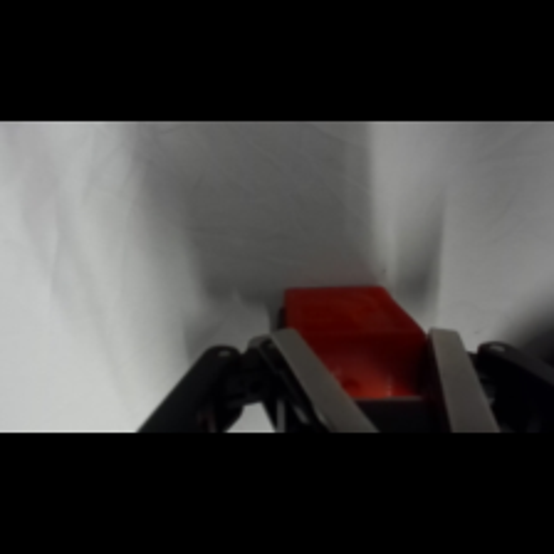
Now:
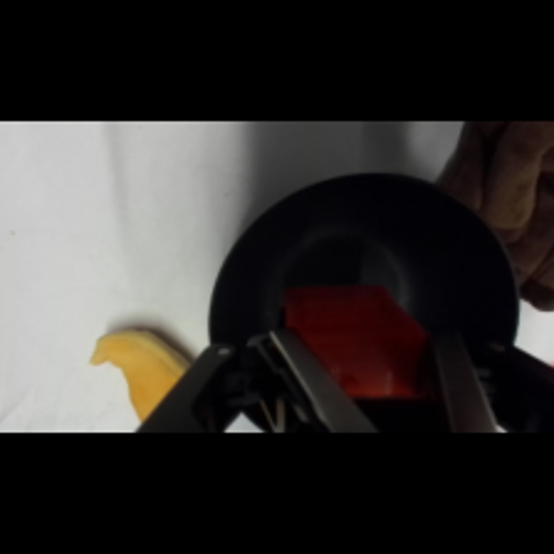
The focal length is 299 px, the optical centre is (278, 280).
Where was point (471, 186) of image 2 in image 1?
out of view
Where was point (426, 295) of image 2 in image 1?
out of view
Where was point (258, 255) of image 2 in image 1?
out of view
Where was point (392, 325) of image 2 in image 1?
on the gripper
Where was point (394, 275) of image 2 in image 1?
out of view
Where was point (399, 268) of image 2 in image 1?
out of view
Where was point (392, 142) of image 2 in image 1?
out of view
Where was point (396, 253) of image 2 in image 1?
out of view
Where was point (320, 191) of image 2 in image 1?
out of view
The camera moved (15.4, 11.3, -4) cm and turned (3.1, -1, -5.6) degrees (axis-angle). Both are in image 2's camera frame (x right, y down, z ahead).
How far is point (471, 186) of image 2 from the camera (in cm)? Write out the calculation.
In image 1: out of view, so can't triangulate
Depth by eye ≈ 19.2 cm
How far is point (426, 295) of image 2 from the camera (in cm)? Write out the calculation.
In image 1: out of view, so can't triangulate
Depth by eye ≈ 21.3 cm
